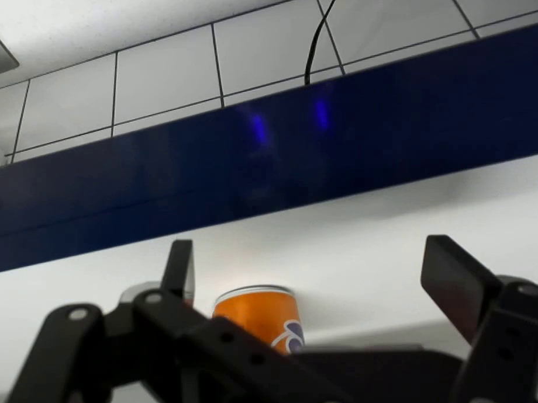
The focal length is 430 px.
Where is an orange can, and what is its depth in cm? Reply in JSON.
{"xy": [259, 313], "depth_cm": 25.4}
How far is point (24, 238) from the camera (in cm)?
22.1
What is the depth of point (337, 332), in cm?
36.3
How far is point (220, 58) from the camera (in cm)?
78.0
